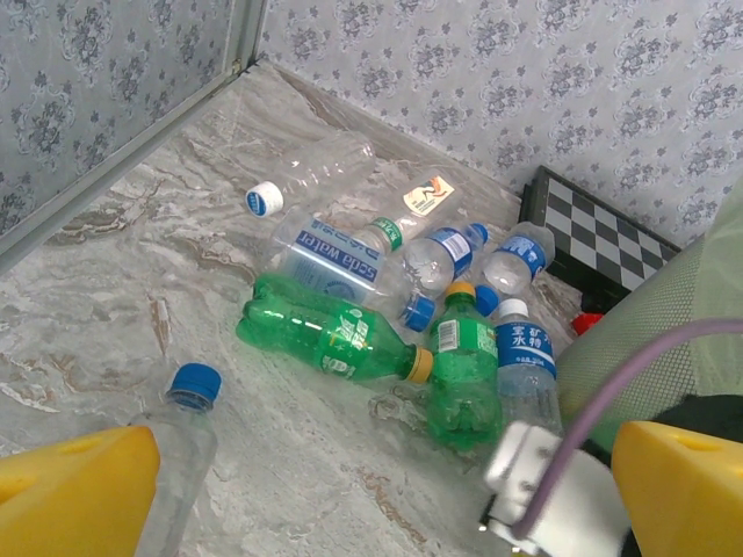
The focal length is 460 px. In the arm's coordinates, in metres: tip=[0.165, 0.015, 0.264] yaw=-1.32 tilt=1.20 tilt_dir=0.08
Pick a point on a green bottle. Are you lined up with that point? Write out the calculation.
Green bottle: pixel (331, 331)
Going straight down, the gripper lands: below the picture
Gap right in the picture: about 0.040 m
Gap up in the picture: about 0.164 m
Picture right, in the arm's axes = (cos(yaw), sin(yaw)) = (cos(-1.32), sin(-1.32)) = (0.248, -0.969)
Picture up, in the arm's axes = (-sin(yaw), cos(yaw)) = (0.969, 0.248)
Move = gap right * picture right + gap up * picture up = 0.040 * (0.248, -0.969) + 0.164 * (0.969, 0.248) = (0.169, 0.002) m
Target = tip + move = (0.165, 0.015) + (0.169, 0.002) = (0.334, 0.017) m
Distance to move = sqrt(0.169^2 + 0.002^2) = 0.169 m
Lined up (within 0.02 m)? 0.169 >= 0.02, so no
